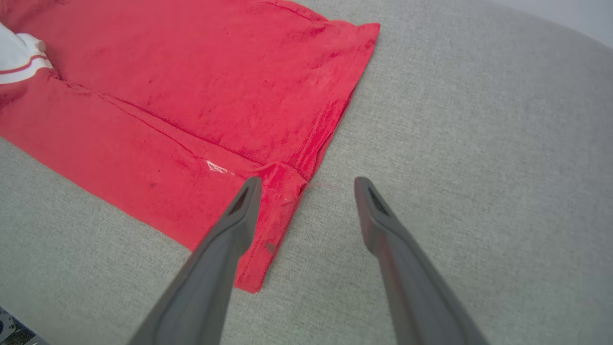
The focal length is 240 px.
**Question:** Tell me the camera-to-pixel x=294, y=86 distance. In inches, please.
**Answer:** around 8 inches

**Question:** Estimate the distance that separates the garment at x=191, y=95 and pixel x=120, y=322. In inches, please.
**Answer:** around 8 inches

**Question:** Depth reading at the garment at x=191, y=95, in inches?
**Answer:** around 8 inches

